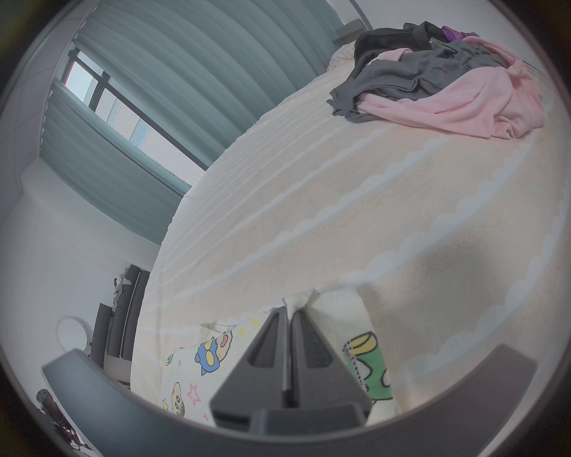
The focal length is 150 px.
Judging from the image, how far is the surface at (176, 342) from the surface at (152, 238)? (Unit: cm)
239.9

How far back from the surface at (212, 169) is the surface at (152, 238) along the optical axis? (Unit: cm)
96.1

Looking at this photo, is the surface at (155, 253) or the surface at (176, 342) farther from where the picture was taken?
surface at (155, 253)

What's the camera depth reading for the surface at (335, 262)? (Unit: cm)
12.8

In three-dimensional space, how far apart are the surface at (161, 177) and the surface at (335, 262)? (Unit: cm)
184.1

